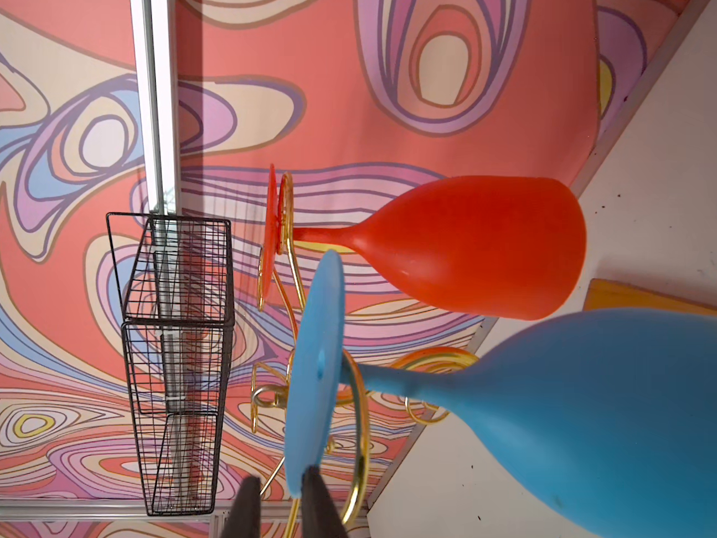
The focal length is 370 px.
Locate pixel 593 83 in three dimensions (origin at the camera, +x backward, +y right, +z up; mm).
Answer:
(-437, 223, 171)

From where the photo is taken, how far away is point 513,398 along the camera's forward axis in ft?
0.447

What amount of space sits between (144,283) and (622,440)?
502 mm

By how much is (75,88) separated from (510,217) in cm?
39.3

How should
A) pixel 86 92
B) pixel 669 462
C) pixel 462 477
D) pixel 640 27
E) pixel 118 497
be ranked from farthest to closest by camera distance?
pixel 118 497
pixel 462 477
pixel 640 27
pixel 86 92
pixel 669 462

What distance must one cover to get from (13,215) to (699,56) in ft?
2.258

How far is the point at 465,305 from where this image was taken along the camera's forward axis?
236 mm

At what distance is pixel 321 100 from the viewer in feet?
1.262

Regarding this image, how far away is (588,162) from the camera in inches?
18.68

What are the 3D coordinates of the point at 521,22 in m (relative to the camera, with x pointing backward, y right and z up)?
(-0.388, 0.141, 0.209)

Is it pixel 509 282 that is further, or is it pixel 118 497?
pixel 118 497

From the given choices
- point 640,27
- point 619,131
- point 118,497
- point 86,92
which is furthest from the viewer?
point 118,497

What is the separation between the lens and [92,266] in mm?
436

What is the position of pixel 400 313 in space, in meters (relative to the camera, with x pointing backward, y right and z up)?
(-0.592, 0.057, -0.065)

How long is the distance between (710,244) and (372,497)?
82.5cm

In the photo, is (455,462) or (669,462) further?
(455,462)

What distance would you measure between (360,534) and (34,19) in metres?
1.097

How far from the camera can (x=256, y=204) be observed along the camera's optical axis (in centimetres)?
43.7

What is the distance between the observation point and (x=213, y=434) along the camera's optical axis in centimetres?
69.3

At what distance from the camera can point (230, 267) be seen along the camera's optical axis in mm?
331

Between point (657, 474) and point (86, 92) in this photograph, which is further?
point (86, 92)

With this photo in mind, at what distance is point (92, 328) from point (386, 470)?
0.685 metres

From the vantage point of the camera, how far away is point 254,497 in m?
0.078
